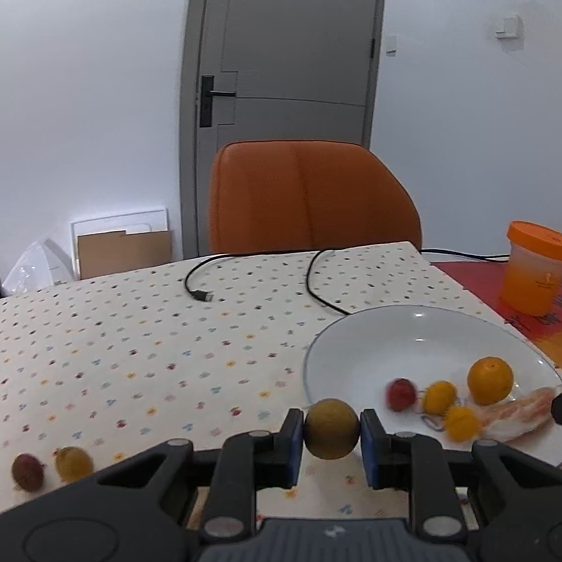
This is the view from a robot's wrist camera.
[request] Which vertical direction in the frame gets the orange-lidded cup over to the green-brown fruit at (331,425)?
[reply] down
[request] In this wrist-camera image, is the dark red fruit at (400,394) closer to the camera than the orange-lidded cup or farther from it?
[reply] closer
[request] With the gripper fingers opening to 2 inches, is the dark red fruit at (400,394) too wide to fit between them?
[reply] no
[request] Compared with the dark red fruit at (400,394), is the orange-lidded cup down or up in the picture?
[reply] up
[request] Is the dark red fruit at (400,394) farther from or closer to the camera than the green-brown fruit at (331,425)? State which.
[reply] farther
[request] Using the orange-lidded cup as the anchor, say whether the dark red fruit at (400,394) is right or left of it in the image.
[reply] left
